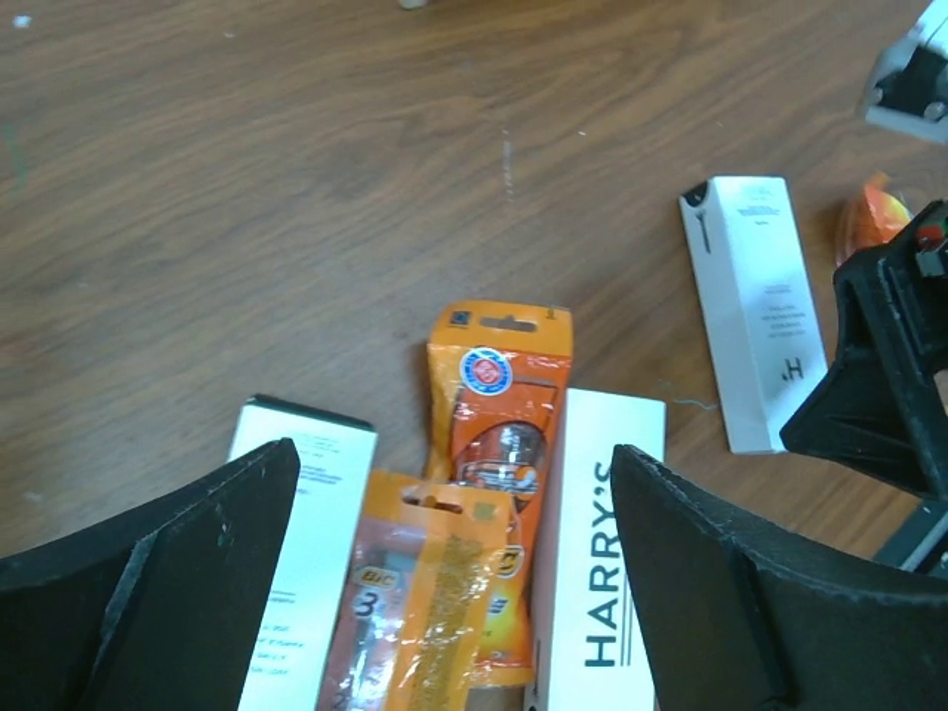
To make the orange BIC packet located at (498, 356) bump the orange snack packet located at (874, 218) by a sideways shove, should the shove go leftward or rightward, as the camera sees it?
rightward

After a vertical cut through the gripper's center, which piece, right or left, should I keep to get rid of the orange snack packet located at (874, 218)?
left

